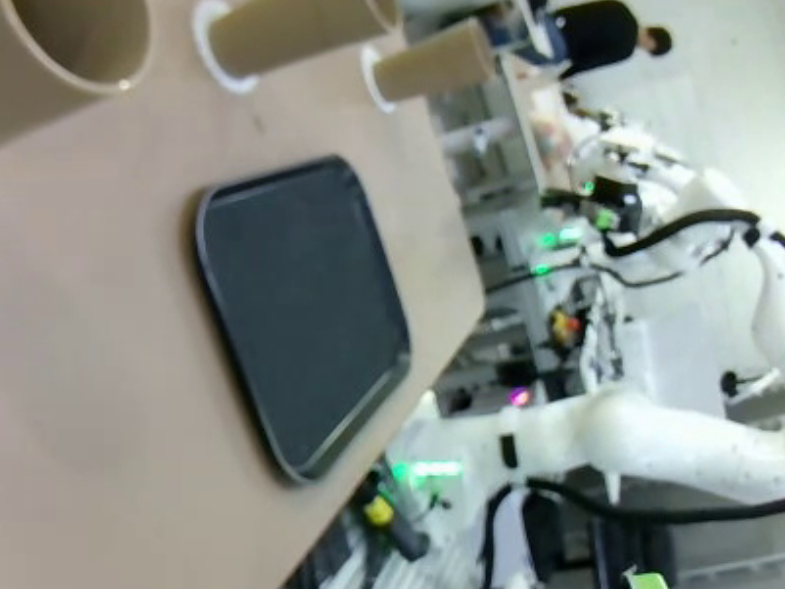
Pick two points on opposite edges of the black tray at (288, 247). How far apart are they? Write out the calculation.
Actual span ~ 25.7 cm
Edges: (263, 177), (351, 438)
Span in pixels = sqrt((351 - 263)**2 + (438 - 177)**2) = 275 px
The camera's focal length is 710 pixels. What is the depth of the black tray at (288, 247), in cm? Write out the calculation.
Distance = focal length * actual span / span in pixels = 710 * 25.7 / 275 = 66.4 cm
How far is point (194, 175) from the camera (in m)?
0.541
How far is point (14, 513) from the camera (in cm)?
33.8
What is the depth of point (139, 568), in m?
0.410
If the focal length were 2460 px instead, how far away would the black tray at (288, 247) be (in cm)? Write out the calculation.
Distance = focal length * actual span / span in pixels = 2460 * 25.7 / 275 = 229.9 cm
